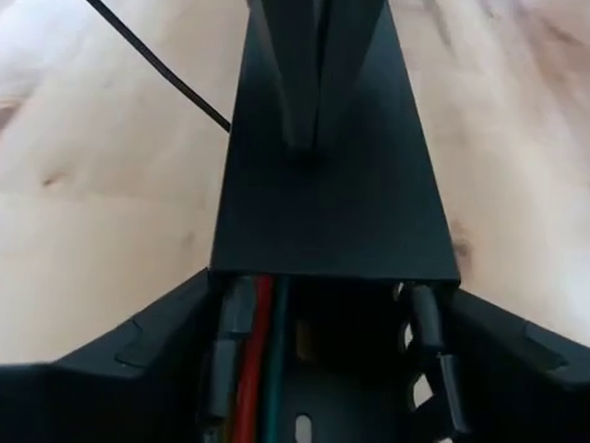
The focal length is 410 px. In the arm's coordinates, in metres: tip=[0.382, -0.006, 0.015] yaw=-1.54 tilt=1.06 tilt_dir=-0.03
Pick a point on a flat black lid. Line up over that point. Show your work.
Flat black lid: pixel (328, 189)
Spot straight below the gripper: (319, 289)
Gap right in the image ≈ -0.002 m
Gap up in the image ≈ 0.012 m
Image right, in the arm's axes = (cos(yaw), sin(yaw)) = (cos(-1.54), sin(-1.54)) = (0.031, -1.000)
Image up, in the arm's axes = (-sin(yaw), cos(yaw)) = (1.000, 0.031)
Move = gap right × image right + gap up × image up = -0.002 × (0.031, -1.000) + 0.012 × (1.000, 0.031) = (0.012, 0.002) m
New position = tip + move = (0.382, -0.006) + (0.012, 0.002) = (0.394, -0.004) m
Length of the move = √(0.012² + 0.002²) = 0.012 m
Already lined up (within 0.02 m)? 0.012 < 0.02, so yes
